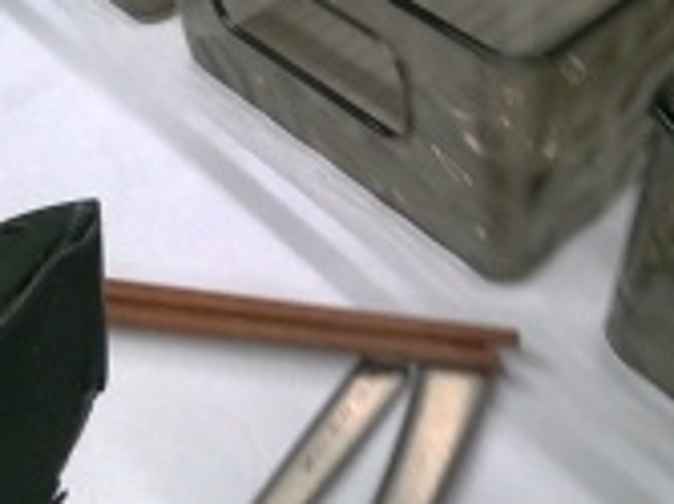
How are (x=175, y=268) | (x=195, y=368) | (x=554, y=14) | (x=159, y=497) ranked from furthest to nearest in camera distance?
(x=554, y=14) > (x=175, y=268) > (x=195, y=368) > (x=159, y=497)

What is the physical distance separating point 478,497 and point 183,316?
8.4 cm

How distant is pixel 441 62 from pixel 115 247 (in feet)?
0.384

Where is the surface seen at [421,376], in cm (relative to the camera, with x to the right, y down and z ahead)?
(2.0, 2.9, 21.1)

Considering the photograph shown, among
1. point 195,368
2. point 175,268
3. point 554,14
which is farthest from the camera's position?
point 554,14

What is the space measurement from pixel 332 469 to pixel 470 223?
0.069 m

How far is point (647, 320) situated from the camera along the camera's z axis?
193mm

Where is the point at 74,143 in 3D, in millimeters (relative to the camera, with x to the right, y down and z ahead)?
(-86, -36, 285)

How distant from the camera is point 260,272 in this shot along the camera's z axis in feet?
0.795

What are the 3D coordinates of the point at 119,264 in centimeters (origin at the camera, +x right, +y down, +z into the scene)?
(-6.2, 0.3, 25.1)

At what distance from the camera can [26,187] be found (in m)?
0.275

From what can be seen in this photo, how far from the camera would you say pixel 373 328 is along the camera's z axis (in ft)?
0.707

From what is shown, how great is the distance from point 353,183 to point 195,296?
6.1cm

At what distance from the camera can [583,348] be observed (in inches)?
8.52

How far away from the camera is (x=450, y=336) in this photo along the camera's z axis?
21.2cm

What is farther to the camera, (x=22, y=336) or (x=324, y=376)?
(x=324, y=376)

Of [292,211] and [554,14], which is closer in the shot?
[292,211]

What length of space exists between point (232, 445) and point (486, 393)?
6.1cm

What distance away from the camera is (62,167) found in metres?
0.278

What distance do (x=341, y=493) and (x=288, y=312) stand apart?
46mm

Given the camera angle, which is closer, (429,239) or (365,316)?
(365,316)

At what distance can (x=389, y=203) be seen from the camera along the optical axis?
25.0cm

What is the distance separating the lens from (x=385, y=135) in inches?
8.95
